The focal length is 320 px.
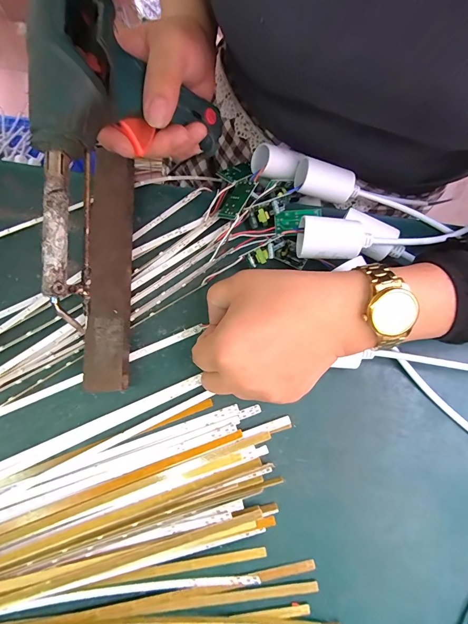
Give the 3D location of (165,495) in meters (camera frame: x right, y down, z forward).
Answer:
(-0.050, 0.133, 0.232)

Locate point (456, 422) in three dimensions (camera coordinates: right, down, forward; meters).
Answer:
(0.172, 0.085, 0.246)

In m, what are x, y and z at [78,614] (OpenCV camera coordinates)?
(-0.107, 0.208, 0.220)

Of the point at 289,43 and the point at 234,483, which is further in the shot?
the point at 234,483

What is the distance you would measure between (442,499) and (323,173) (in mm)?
261

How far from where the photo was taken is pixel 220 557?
226mm

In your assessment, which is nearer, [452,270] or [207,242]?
[452,270]

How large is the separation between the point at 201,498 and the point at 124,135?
260 millimetres

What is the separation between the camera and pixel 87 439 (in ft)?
0.807

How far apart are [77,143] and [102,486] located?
0.760ft

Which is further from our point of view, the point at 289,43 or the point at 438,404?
the point at 438,404

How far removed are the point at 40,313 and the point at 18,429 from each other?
0.093 metres

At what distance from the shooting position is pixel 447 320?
194 millimetres

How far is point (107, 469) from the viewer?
0.238 metres

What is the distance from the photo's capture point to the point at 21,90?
4.261ft

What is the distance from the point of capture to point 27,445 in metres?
0.247

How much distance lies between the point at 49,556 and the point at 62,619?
0.042m

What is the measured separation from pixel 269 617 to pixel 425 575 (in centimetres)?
11.2

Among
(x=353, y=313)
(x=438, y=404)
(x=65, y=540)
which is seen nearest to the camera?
(x=353, y=313)

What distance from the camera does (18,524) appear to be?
0.229m

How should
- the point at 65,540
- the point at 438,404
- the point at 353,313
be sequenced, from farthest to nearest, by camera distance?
the point at 438,404, the point at 65,540, the point at 353,313

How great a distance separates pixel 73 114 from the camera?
7.00 inches

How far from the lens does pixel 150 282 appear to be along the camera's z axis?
0.270 metres
